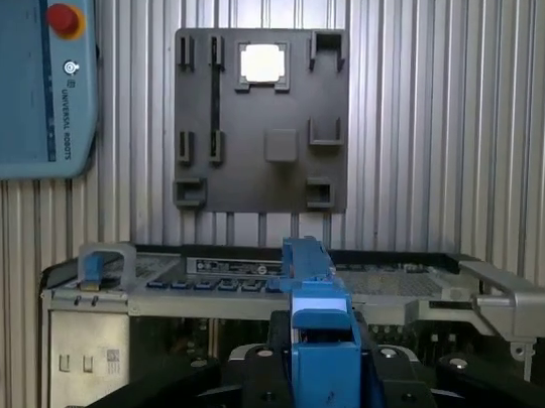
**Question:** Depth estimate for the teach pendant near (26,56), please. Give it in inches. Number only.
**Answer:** 18

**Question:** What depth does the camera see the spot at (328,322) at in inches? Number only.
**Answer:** 5

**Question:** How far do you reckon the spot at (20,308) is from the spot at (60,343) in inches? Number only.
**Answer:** 9

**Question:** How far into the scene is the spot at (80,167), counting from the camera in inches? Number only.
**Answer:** 18

